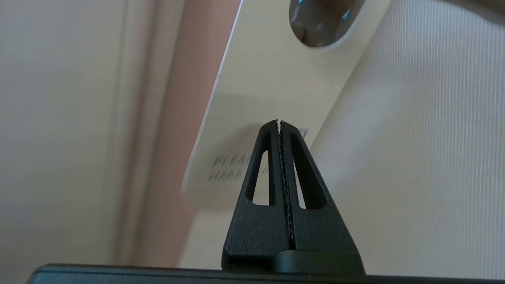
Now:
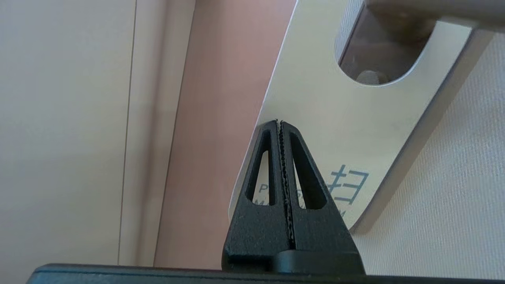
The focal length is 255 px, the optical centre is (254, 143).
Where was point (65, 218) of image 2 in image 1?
[60, 157]
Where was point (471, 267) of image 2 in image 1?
[343, 185]
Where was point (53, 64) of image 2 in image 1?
[54, 12]
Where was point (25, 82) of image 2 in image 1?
[27, 25]
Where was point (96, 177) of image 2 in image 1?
[90, 123]
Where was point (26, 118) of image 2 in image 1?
[28, 59]
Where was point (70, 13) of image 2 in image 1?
out of view
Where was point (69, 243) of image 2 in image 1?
[64, 181]
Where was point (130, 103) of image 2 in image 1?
[124, 58]
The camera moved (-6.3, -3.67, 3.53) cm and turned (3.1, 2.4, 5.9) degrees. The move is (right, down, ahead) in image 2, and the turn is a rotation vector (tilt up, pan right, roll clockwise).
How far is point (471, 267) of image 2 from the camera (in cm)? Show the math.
Same point in image 1: (343, 185)
Lens distortion: small
With the camera's turn undone = (343, 185) rotated by (-3.1, -2.4, -5.9) degrees = (336, 190)
Shift in x = 336 - 471 = -135 px
Pixels from centre = 336 - 254 = 82 px
Depth = (focal length × move right - pixels from centre × move ahead) / shift = (255 × (-6.3) - 82 × 3.53) / (-135) = (-1606.5 - 289.46) / (-135) = -1895.96 / (-135) = 14.0 cm
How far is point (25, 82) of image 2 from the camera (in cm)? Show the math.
Same point in image 1: (27, 25)
Lens distortion: small
With the camera's turn undone = (27, 25) rotated by (-3.1, -2.4, -5.9) degrees = (2, 62)
Shift in x = 2 - 25 = -23 px
Pixels from centre = 2 - 254 = -252 px
Depth = (focal length × move right - pixels from centre × move ahead) / shift = (255 × (-6.3) - (-252) × 3.53) / (-23) = (-1606.5 - (-889.56)) / (-23) = -716.94 / (-23) = 31.2 cm
